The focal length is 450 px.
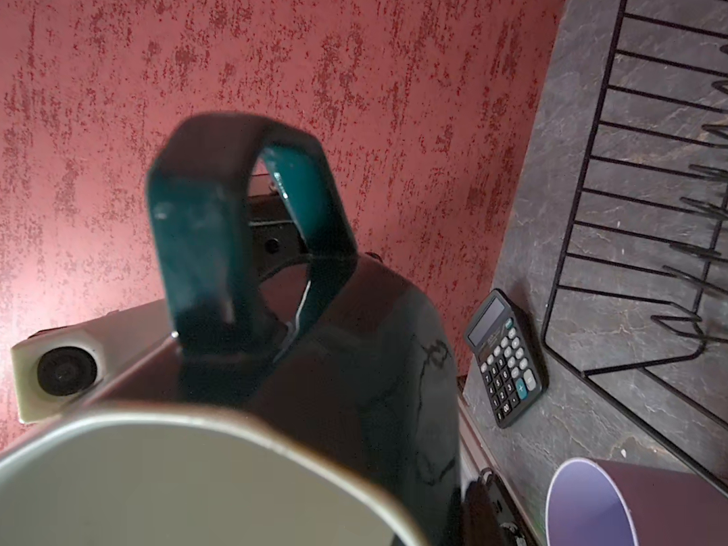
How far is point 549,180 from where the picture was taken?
1.896 feet

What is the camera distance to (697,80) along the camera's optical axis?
360 millimetres

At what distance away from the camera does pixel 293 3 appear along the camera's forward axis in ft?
2.00

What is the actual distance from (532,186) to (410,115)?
0.684ft

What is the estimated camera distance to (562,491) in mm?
310

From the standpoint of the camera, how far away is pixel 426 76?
662 millimetres

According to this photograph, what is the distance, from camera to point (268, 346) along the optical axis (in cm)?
8.1

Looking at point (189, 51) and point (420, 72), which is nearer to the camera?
point (189, 51)

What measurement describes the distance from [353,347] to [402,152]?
2.084ft

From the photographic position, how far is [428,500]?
0.240 ft

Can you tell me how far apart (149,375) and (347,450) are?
32 millimetres

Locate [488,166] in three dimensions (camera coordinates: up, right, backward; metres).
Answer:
(0.164, 0.208, -0.718)

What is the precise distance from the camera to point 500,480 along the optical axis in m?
0.60

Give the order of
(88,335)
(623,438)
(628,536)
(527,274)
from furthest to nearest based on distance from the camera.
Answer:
(527,274), (623,438), (628,536), (88,335)

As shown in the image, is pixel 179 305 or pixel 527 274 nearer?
pixel 179 305

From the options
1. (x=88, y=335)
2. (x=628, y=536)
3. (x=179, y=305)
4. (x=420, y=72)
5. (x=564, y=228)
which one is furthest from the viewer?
(x=420, y=72)

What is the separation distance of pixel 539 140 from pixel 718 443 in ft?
1.39

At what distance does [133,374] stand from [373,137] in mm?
638

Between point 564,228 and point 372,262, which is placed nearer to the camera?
point 372,262

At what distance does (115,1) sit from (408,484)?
0.69 meters

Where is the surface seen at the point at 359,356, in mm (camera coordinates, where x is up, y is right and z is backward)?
(-14, 0, -87)

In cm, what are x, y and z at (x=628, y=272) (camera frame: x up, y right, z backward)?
(0.0, 26.7, -41.8)

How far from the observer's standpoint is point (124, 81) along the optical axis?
618mm
